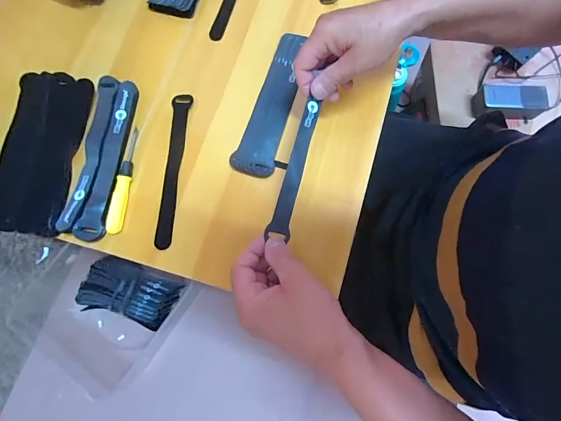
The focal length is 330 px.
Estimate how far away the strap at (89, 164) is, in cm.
40.2
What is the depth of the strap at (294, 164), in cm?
35.8
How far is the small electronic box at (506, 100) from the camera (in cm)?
67.7
